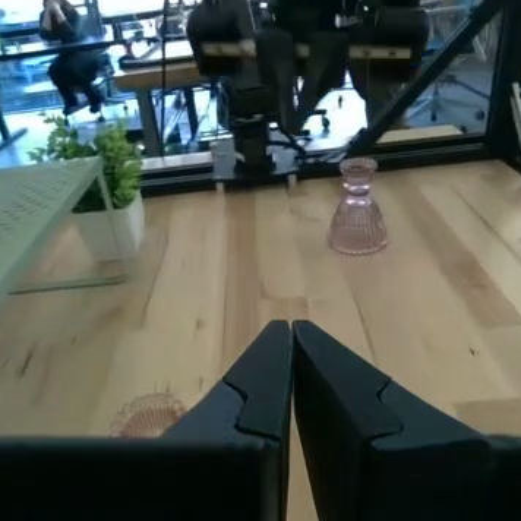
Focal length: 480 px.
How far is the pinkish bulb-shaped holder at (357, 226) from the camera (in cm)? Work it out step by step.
Physical size ≈ 10.3 cm
Edges: (358, 158), (358, 253)
Size in the image = 253 - 158 = 95 px
Distance from the camera = focal length * physical size / size in the image = 480 * 10.3 / 95 = 52.0 cm
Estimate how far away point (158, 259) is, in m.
0.57
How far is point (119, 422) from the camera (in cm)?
35.9
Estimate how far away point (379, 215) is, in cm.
52.9
